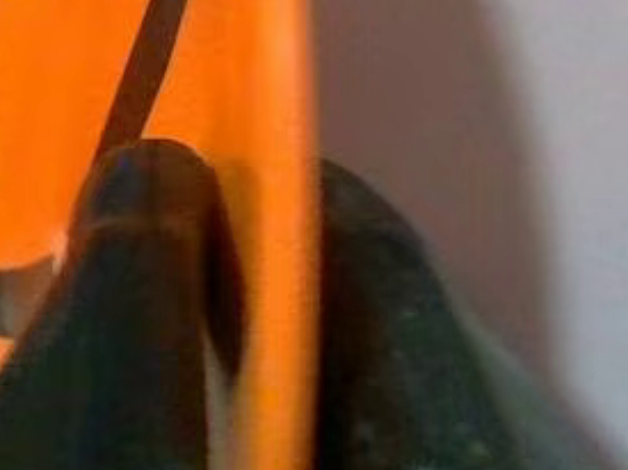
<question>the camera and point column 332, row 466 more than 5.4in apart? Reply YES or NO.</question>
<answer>NO</answer>
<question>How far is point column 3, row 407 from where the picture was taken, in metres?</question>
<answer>0.063</answer>
